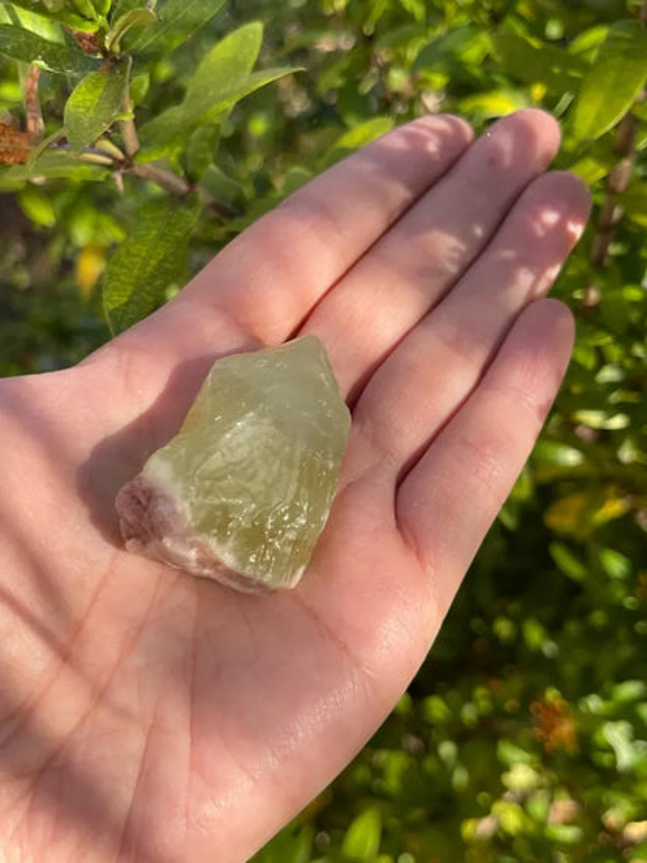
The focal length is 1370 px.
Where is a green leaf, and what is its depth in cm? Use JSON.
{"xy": [201, 111], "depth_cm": 28.3}
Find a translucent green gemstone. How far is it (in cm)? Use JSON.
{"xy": [244, 470], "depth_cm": 28.3}
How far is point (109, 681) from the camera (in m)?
0.26
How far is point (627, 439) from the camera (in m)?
0.32
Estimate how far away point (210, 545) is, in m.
0.27
